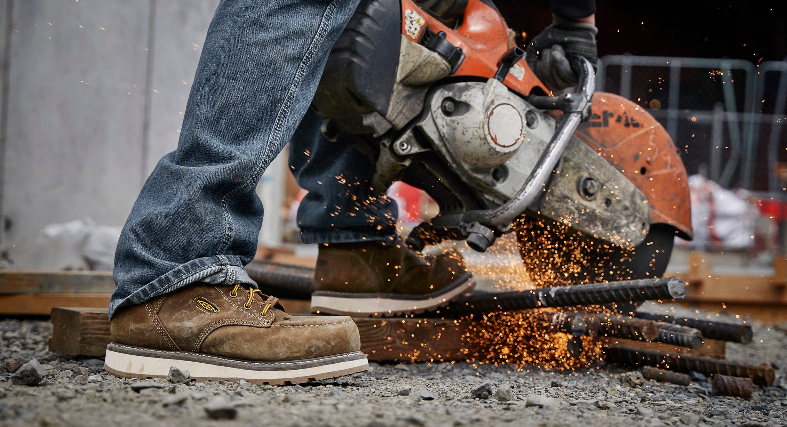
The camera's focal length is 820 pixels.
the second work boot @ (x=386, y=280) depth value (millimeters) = 1243
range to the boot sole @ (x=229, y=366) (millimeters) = 927
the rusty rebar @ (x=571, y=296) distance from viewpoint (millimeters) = 1130
